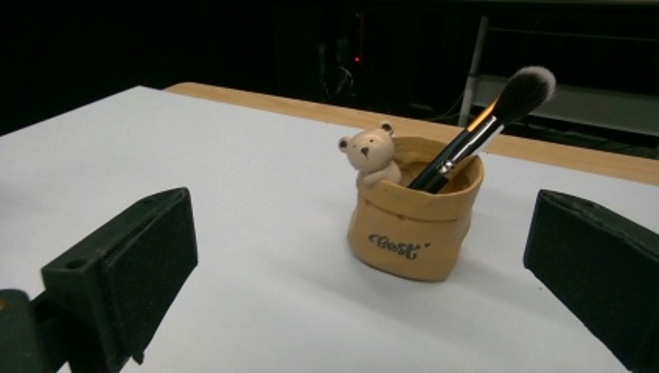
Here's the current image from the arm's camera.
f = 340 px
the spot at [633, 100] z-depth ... 128 centimetres
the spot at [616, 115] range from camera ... 133 centimetres
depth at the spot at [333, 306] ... 22 centimetres
